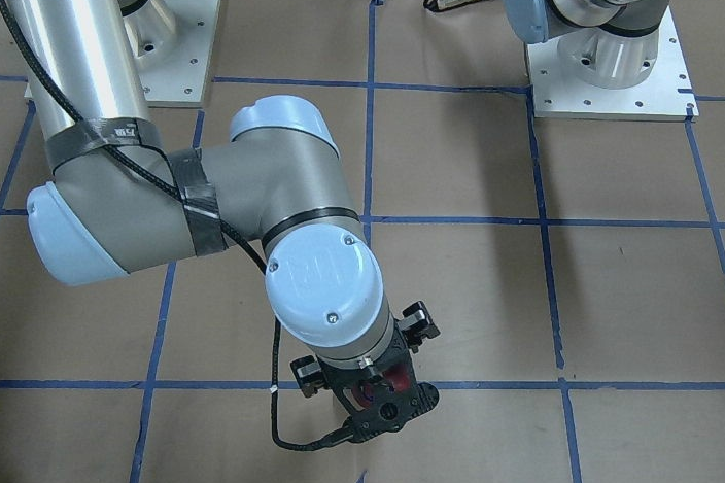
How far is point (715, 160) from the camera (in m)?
1.044
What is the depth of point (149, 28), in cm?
103.9
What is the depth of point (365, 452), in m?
0.810
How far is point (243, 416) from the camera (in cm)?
82.8
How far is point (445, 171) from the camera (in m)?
1.020
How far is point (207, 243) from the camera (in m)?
0.522
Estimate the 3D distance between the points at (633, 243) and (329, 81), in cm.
51.1
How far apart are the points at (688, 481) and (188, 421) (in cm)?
57.5
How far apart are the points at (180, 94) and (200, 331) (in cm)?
38.6
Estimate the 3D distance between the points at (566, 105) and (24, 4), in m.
0.767
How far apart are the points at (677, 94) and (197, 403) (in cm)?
81.8
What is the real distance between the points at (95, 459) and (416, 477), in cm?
35.7
